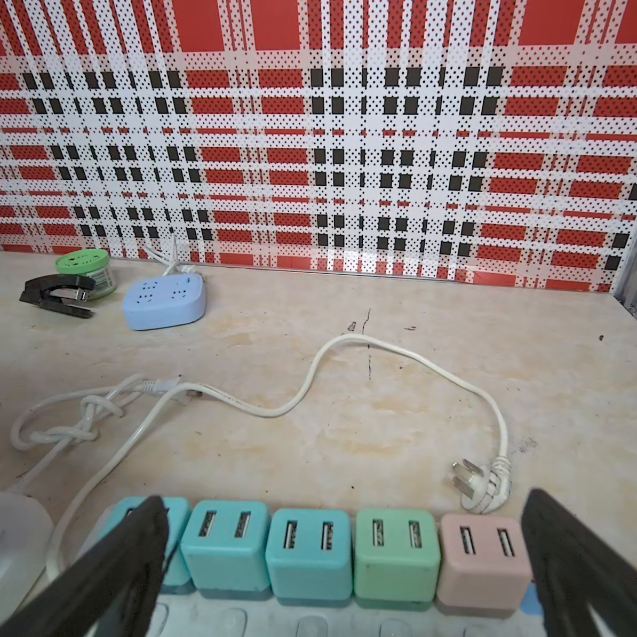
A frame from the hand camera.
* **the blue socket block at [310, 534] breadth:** 4.0 cm
